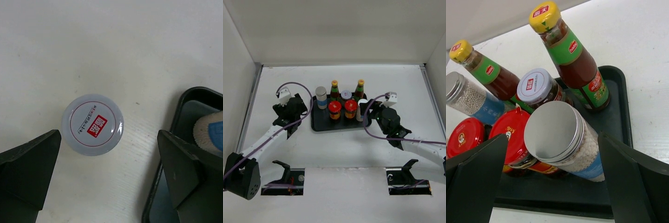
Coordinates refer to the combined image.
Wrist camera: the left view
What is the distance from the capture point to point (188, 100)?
0.964 ft

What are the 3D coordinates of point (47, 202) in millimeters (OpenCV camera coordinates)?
(-87, 124, 243)

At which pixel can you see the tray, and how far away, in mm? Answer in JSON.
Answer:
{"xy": [187, 100], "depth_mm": 291}

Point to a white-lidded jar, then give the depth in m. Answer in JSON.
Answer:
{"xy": [92, 124], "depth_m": 0.178}

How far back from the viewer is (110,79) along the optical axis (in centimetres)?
28.9

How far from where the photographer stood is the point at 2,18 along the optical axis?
0.292 m

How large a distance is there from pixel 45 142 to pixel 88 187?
0.159 metres

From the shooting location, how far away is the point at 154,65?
0.303m

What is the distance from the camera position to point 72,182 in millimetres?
252

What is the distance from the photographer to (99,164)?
261 mm

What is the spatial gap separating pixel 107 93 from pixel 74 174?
129 millimetres

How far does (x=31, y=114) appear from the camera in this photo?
0.265m

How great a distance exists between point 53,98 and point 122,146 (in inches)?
5.00

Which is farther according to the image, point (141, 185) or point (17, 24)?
point (17, 24)

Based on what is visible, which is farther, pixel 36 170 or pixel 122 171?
pixel 122 171

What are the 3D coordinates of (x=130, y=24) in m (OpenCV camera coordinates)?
(0.034, -0.151, 0.314)

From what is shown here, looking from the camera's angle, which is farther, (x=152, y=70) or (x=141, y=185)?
(x=152, y=70)

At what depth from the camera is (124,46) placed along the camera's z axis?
30.4 centimetres

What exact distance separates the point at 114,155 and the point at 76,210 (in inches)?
3.56
